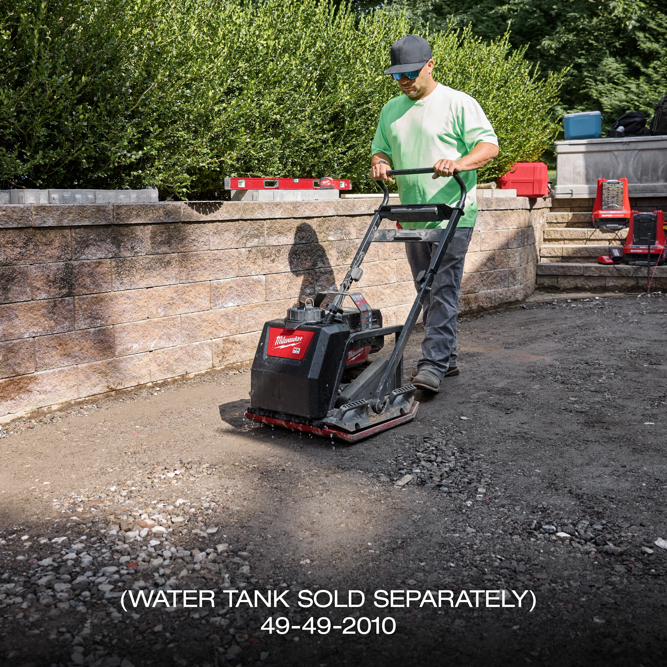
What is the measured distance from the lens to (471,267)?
7.84m

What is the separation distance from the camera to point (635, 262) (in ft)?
30.2

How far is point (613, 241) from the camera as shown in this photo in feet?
33.3

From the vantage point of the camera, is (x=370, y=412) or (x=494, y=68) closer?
(x=370, y=412)

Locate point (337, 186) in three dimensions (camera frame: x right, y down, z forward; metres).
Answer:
(0.04, -1.25, 6.31)

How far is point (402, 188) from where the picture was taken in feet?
16.0

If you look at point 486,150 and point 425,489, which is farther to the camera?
point 486,150

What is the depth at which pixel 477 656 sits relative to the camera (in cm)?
217

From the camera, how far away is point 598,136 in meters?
11.2

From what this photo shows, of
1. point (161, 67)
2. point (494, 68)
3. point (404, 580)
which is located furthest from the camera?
point (494, 68)

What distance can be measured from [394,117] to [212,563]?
3.18 metres

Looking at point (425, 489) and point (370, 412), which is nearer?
point (425, 489)

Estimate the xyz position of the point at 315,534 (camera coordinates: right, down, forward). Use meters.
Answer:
(-0.07, 0.79, 2.91)

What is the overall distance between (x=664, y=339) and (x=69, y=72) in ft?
17.0

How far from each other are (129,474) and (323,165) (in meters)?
4.30

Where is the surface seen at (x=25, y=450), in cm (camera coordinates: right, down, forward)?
(-163, 62, 393)

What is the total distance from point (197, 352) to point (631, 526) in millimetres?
3247

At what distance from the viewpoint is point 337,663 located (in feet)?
7.06

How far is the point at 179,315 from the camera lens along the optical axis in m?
5.12

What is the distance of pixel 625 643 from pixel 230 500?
168cm

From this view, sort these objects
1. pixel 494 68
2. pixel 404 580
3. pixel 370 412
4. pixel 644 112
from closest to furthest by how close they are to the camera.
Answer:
pixel 404 580 < pixel 370 412 < pixel 494 68 < pixel 644 112

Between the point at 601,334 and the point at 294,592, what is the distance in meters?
5.09

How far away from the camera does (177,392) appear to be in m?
5.02
